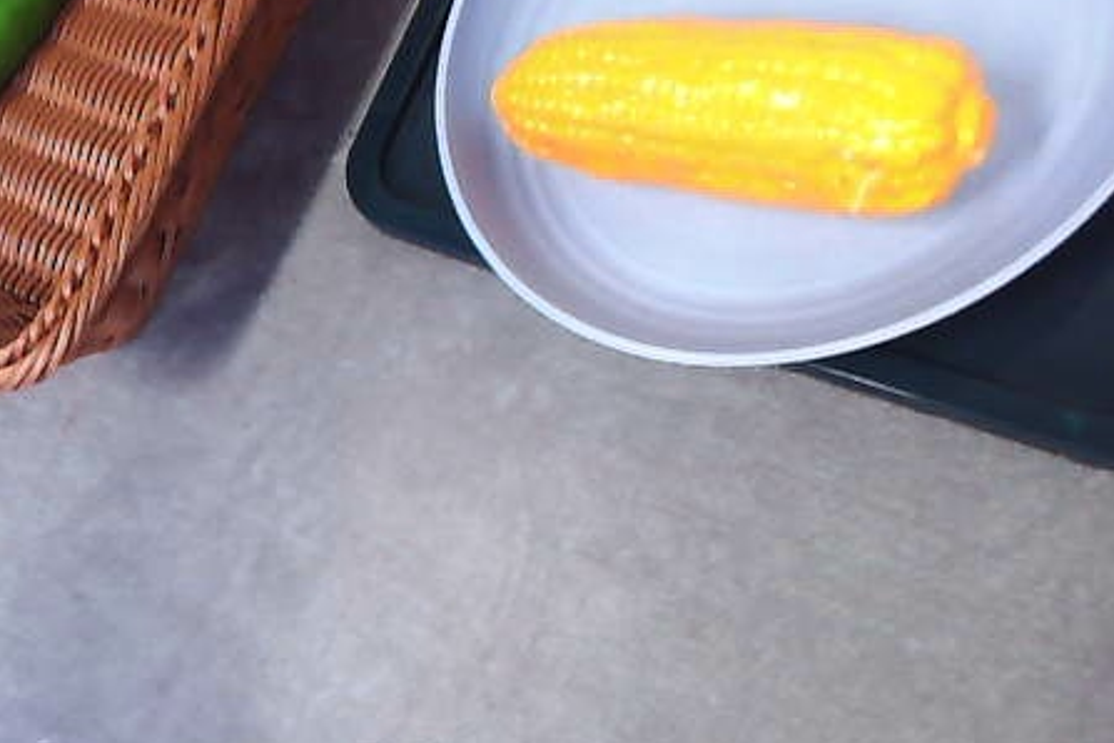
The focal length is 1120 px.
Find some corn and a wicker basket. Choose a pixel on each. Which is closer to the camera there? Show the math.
Corn: pixel (828, 118), depth: about 27.2 cm
Wicker basket: pixel (8, 238), depth: about 45.1 cm
Comparison: 27.2 < 45.1
Answer: corn
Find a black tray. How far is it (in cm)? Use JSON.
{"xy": [1060, 362], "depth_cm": 28.1}
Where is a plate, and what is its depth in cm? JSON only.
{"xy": [666, 275], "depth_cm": 33.0}
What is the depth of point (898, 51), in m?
0.269
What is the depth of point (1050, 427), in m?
0.277
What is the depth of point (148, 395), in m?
0.415
